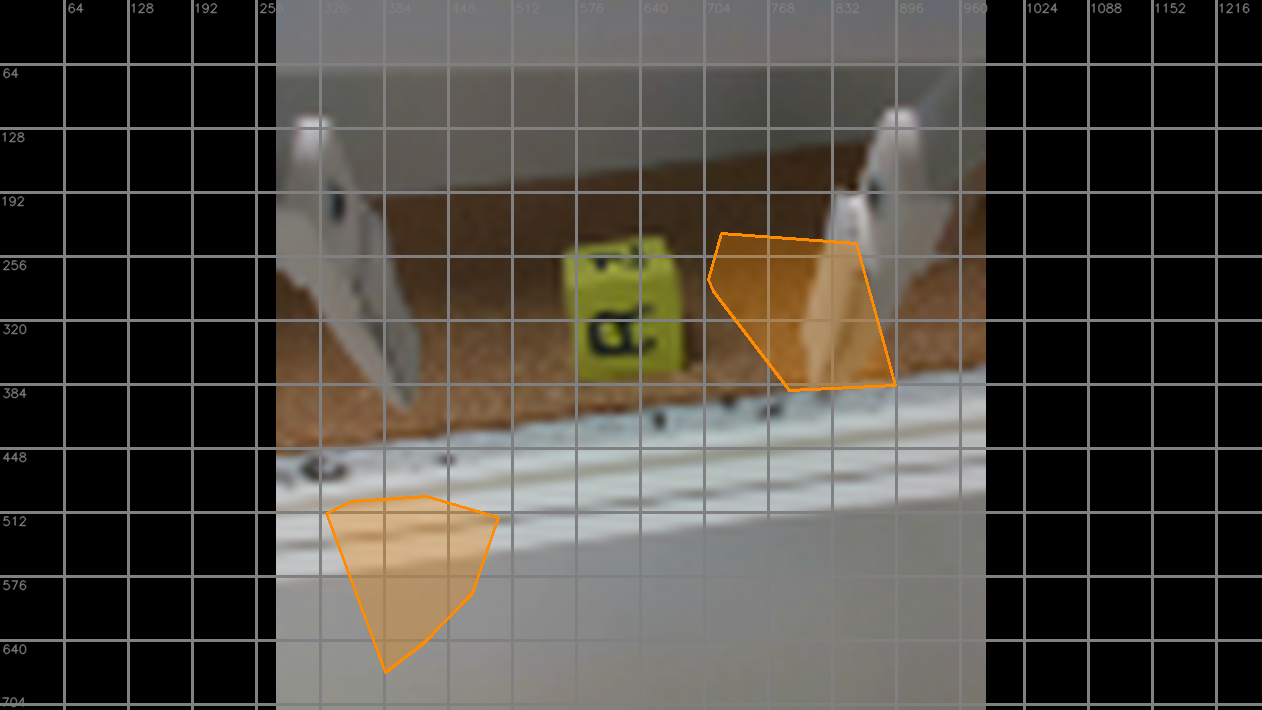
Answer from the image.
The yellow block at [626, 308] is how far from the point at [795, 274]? A straight line from the point at [795, 274] to the yellow block at [626, 308] would be 10.3cm long.
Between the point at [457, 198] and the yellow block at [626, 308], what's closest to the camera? Looking at the point at [457, 198] and the yellow block at [626, 308], what sits nearer the lens is the yellow block at [626, 308].
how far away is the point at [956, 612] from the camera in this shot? The distance from the camera to the point at [956, 612] comes out to 20.4cm.
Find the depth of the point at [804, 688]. Along the camera's viewing axis, the point at [804, 688] is 19.2cm out.
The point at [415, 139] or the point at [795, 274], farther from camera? Of the two, the point at [415, 139] and the point at [795, 274], the farther is the point at [415, 139].
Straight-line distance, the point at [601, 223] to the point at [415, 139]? The vector from the point at [601, 223] to the point at [415, 139] has a length of 14.8cm.
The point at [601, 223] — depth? From the lens, the point at [601, 223] is about 44.3cm away.
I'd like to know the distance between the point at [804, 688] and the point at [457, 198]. The Euclidean distance from the point at [804, 688] to the point at [457, 198] measures 38.9cm.
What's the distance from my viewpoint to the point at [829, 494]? The image puts the point at [829, 494] at a depth of 23.2cm.
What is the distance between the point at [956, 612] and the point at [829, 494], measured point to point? Taking depth into account, the point at [956, 612] and the point at [829, 494] are 4.2cm apart.
